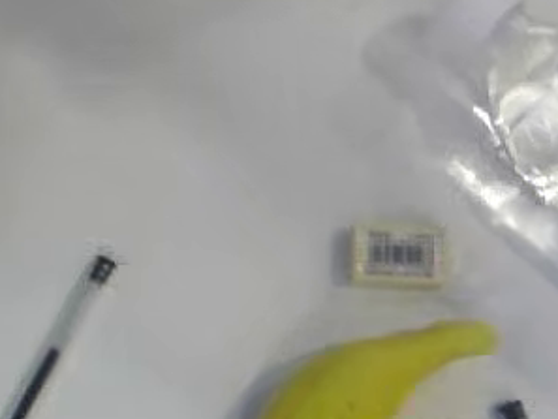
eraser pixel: (395, 250)
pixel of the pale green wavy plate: Not found.
